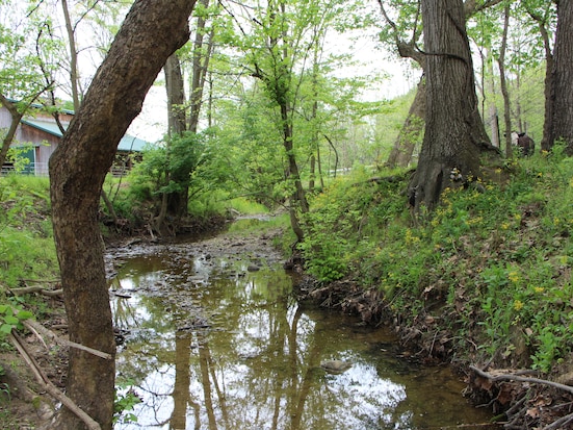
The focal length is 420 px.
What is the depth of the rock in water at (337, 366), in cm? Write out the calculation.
Opposite edges: (320, 365), (351, 366)
Real size ~ 37.3 cm
Size in the image = sqrt((351 - 320)**2 + (366 - 365)**2) = 31 px
Depth = focal length * real size / size in the image = 420 * 37.3 / 31 = 505.4 cm
